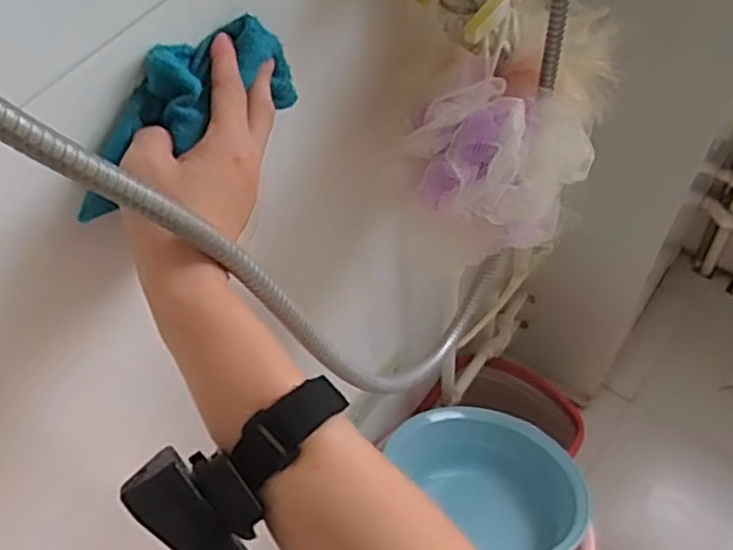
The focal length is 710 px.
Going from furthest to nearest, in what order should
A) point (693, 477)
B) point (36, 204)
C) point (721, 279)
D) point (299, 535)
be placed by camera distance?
point (721, 279) → point (693, 477) → point (36, 204) → point (299, 535)

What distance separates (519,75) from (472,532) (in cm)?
65.5

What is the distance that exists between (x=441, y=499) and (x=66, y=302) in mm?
705

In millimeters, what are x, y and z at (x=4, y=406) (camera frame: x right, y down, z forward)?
(-223, 81, 433)

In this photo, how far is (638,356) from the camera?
1.502 metres

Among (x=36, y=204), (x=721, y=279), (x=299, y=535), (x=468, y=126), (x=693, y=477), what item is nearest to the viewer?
(x=299, y=535)

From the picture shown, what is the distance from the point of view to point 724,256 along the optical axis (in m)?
1.485

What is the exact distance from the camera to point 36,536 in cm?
115.8

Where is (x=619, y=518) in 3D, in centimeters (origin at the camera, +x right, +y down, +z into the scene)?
(47.9, 46.1, 133.4)

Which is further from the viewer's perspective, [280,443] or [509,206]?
[509,206]

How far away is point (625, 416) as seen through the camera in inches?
55.45

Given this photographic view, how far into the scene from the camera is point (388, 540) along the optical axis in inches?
11.75

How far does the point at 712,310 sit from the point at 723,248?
0.144 meters

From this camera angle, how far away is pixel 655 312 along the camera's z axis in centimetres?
153.2

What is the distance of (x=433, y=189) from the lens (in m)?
0.520

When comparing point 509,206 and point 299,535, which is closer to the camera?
point 299,535

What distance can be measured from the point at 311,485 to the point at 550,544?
700mm

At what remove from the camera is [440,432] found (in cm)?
98.4

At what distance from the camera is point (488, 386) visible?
47.21 inches

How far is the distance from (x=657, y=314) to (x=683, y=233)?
7.24 inches

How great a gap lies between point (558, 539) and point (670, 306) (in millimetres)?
791

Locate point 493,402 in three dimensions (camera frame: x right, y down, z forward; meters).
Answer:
(0.215, 0.217, 1.196)

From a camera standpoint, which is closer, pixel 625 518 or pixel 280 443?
pixel 280 443
